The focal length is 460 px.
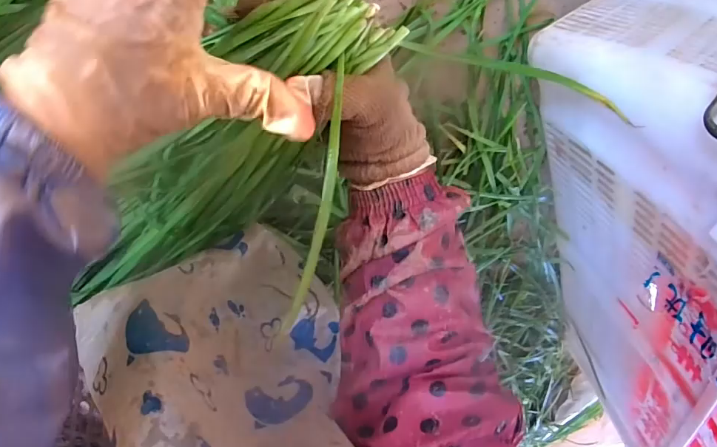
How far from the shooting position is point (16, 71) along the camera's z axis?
0.382ft

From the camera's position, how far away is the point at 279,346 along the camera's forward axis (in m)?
0.356

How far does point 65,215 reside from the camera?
0.125 metres

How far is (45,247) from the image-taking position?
115 millimetres

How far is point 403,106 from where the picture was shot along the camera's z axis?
0.266 metres

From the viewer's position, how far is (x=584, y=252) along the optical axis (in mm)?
541

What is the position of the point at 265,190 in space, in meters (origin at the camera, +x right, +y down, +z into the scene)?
(-0.062, -0.022, 0.299)

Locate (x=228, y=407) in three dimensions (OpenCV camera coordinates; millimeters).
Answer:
(-73, 111, 247)

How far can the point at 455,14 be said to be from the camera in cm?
41.3

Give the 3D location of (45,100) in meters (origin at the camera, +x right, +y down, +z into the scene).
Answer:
(-0.098, -0.042, 0.117)

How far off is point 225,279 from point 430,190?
16.8cm

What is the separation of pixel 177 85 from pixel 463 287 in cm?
23.0

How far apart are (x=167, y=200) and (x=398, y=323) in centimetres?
17.7

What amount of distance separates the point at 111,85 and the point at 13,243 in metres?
0.062

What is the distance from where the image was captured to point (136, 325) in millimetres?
244

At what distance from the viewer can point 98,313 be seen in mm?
274
